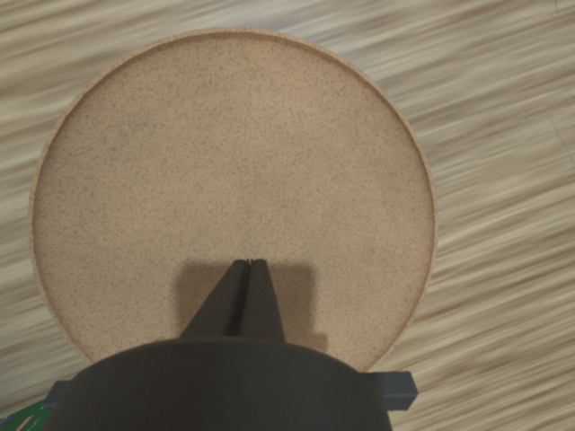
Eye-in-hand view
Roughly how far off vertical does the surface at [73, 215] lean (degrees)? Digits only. 73
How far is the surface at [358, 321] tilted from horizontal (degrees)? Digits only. 13
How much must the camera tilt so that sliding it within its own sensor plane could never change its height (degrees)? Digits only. 11
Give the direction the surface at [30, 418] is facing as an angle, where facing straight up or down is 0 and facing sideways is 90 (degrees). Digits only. 90
